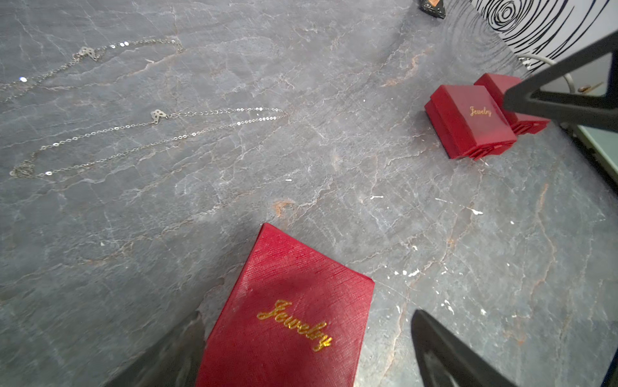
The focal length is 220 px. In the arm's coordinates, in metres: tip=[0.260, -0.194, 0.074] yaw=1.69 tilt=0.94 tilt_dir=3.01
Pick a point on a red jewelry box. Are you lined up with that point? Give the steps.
Red jewelry box: at (288, 332)
Where the gripper would land if it went straight down: (288, 314)
Gap right in the image ~ 0.001 m
Gap up in the image ~ -0.008 m
Image right, in the arm's axes = (cos(yaw), sin(yaw)) = (cos(1.69), sin(1.69)) = (-0.119, 0.993)
Image up, in the arm's axes = (-sin(yaw), cos(yaw)) = (-0.993, -0.119)
Move = gap right * image right + gap up * image up = 0.001 * (-0.119, 0.993) + (-0.008) * (-0.993, -0.119) = (0.008, 0.002) m
Goal = tip + move = (0.260, -0.194) + (0.008, 0.002) = (0.268, -0.192) m
Distance to move = sqrt(0.008**2 + 0.002**2) = 0.008 m
Lined up (within 0.02 m)? 0.008 < 0.02, so yes
